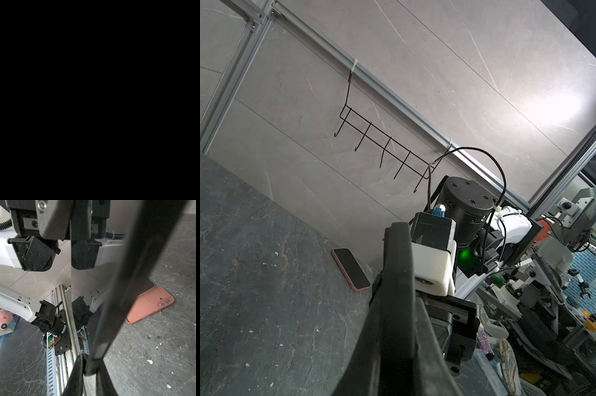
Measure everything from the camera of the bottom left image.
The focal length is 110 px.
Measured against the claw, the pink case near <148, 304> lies right.
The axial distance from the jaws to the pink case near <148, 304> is 0.25 metres.
